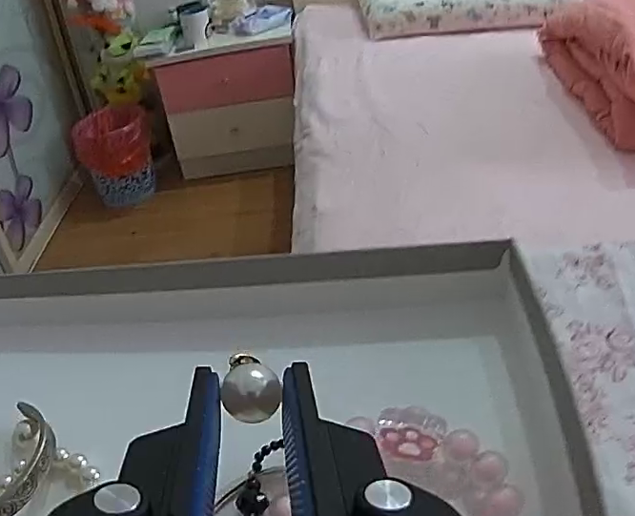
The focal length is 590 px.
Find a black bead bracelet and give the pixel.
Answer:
(254, 509)

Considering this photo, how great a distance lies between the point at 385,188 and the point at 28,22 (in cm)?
151.6

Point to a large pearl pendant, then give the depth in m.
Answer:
[251, 392], 0.129 m

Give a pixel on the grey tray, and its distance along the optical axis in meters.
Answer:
[215, 290], 0.272 meters

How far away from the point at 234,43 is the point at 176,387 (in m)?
1.633

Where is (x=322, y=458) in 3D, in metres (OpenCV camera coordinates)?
(0.001, 0.031, 0.088)

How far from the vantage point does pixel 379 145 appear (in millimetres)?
1070

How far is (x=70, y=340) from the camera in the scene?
275 mm

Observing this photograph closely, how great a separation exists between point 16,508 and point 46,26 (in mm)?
2110

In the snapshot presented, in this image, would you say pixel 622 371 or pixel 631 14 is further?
pixel 631 14

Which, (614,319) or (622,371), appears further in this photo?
(614,319)

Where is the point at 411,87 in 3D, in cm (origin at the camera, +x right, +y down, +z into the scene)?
(21.6, -37.9, 127.3)

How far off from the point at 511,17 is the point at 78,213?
1532 mm

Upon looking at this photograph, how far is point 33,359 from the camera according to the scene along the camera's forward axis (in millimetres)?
270

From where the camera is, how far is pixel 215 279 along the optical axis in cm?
27.1

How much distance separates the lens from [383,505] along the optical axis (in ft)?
0.244

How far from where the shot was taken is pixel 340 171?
3.358ft

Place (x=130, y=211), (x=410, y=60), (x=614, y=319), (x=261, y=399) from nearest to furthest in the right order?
1. (x=261, y=399)
2. (x=614, y=319)
3. (x=410, y=60)
4. (x=130, y=211)

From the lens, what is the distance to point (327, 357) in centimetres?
25.3

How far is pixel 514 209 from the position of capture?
0.870 m
